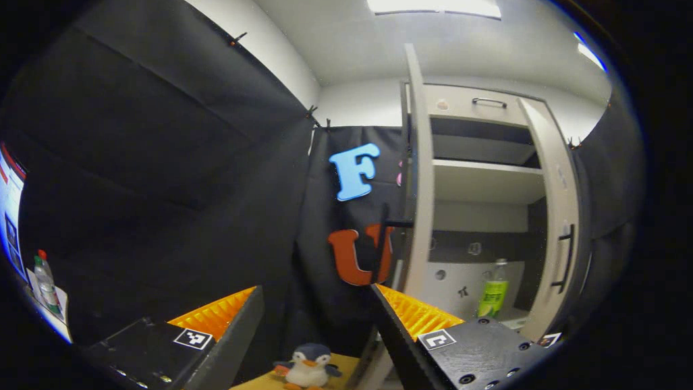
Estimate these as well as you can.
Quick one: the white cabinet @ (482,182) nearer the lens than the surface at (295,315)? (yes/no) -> yes
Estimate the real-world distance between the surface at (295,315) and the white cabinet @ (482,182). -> 0.878 meters
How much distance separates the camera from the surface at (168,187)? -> 0.438 meters
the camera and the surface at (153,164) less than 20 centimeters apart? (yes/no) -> no
